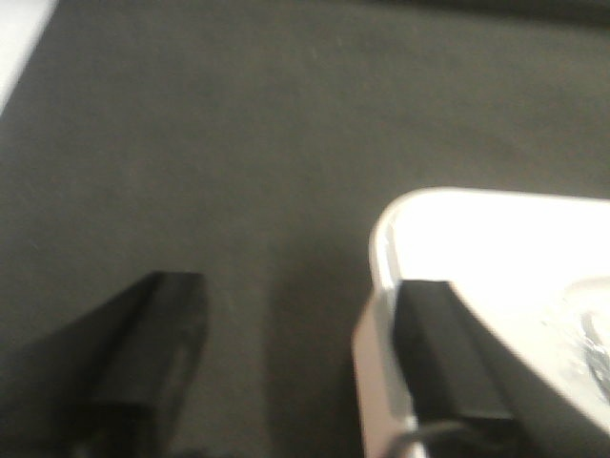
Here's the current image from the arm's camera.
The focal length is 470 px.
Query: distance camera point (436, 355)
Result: 88 millimetres.
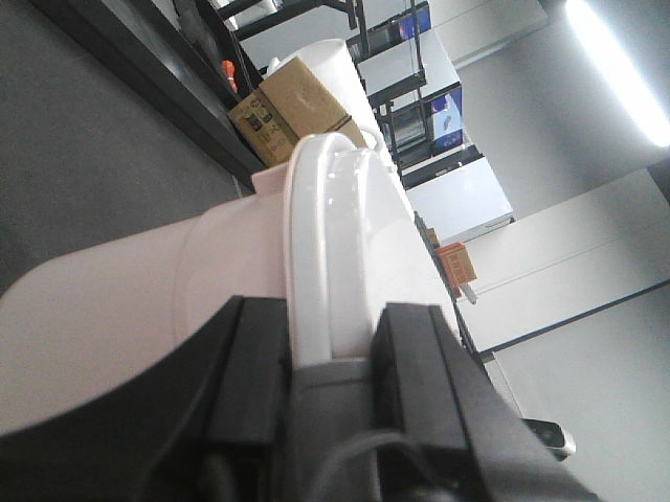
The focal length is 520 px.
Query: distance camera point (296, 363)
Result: 99 millimetres.
